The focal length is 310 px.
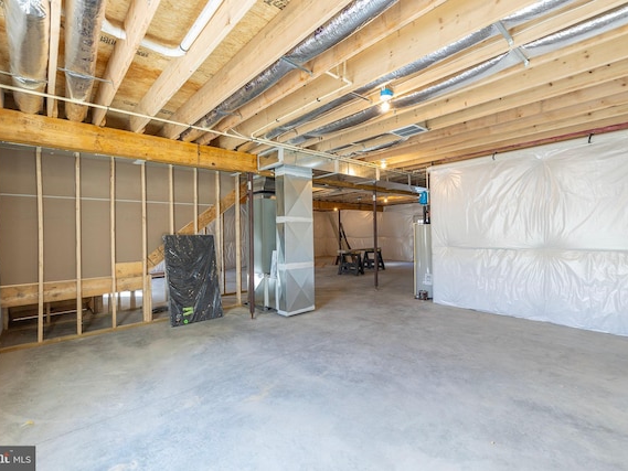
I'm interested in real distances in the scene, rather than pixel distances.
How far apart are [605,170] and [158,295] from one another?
759cm

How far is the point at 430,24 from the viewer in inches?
86.3

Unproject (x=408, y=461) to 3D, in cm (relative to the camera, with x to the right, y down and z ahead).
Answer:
(51, 122, 167)

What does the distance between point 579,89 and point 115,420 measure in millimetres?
5072

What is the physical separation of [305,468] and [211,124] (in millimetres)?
3401

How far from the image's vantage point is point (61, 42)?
234 centimetres

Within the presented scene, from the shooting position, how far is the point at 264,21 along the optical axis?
2217mm

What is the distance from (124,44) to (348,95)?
185cm

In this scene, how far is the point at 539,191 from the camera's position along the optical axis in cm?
431

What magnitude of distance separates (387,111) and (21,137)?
385 cm

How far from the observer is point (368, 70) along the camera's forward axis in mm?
2591

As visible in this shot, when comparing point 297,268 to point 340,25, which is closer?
point 340,25

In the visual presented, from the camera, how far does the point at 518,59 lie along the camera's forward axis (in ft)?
7.66

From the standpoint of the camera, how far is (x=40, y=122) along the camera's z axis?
3.28 metres

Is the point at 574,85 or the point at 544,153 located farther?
the point at 544,153

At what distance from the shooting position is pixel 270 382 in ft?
8.48

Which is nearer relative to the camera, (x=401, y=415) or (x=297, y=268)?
(x=401, y=415)

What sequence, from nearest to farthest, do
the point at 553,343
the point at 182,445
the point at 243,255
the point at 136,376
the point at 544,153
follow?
1. the point at 182,445
2. the point at 136,376
3. the point at 553,343
4. the point at 544,153
5. the point at 243,255

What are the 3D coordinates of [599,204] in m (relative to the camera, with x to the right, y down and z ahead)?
(3.56, -0.38, 3.87)

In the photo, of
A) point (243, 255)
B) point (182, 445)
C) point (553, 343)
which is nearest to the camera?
point (182, 445)

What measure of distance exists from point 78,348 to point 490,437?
405cm

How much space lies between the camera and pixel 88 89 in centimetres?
266

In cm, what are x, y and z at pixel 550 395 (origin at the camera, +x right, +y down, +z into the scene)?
(178, 121, 234)
